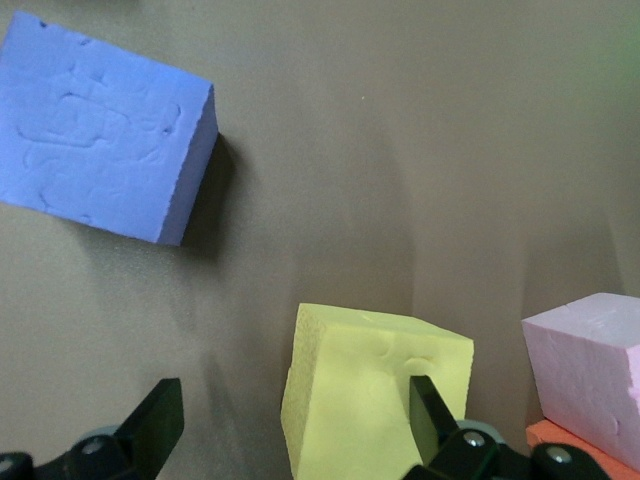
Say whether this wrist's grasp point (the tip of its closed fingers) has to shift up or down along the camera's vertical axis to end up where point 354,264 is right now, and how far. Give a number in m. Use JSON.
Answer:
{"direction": "up", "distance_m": 0.048}

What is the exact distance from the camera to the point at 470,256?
8.49 inches

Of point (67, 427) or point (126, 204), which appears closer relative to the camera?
point (126, 204)

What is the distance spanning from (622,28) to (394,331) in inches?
9.77

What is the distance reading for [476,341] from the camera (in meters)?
0.216

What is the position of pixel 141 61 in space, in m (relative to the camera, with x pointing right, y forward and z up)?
(-0.061, 0.129, 0.061)

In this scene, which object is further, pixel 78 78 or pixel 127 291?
pixel 127 291

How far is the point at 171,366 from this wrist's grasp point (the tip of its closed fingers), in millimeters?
64

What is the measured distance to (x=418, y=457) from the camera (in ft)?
0.484

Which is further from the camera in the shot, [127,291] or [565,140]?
[565,140]

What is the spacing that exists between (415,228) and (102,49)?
0.158 metres

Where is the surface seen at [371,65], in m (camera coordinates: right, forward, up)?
(0.026, 0.205, 0.094)

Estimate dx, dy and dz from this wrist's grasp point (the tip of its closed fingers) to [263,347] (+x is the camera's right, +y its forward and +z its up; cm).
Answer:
(-1.8, 2.8, 0.7)

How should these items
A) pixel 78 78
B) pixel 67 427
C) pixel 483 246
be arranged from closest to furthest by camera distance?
pixel 78 78 < pixel 67 427 < pixel 483 246

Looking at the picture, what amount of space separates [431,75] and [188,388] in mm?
206

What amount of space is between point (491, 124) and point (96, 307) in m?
0.227

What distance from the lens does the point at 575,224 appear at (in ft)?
0.756

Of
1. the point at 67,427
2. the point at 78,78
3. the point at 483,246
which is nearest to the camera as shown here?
the point at 78,78

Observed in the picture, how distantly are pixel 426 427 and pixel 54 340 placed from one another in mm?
163

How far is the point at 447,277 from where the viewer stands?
0.698 ft

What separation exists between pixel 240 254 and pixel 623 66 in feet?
0.852

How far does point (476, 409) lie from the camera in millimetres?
215

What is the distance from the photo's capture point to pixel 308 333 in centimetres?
16.3

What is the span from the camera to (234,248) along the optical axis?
0.623 ft

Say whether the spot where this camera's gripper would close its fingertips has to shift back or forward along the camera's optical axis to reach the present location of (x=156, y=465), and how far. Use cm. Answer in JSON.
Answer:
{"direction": "back", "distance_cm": 4.0}

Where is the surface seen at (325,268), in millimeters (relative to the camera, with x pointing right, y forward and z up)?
(2, 199, -14)

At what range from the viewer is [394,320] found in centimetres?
18.2
